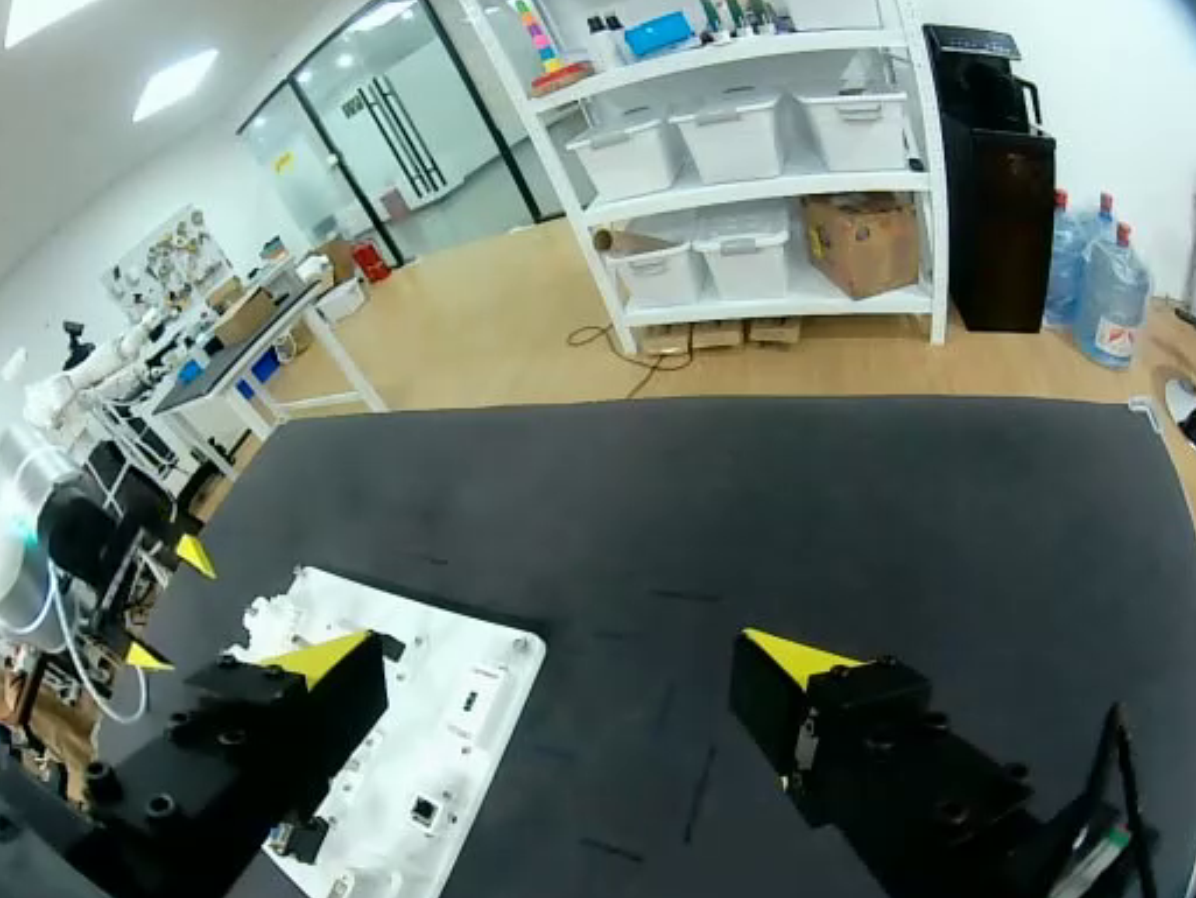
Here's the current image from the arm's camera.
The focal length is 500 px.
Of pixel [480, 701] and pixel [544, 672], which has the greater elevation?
pixel [480, 701]
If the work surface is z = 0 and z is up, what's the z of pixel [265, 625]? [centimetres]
3.6
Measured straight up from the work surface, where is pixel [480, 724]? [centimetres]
2.6
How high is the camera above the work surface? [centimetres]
27.2
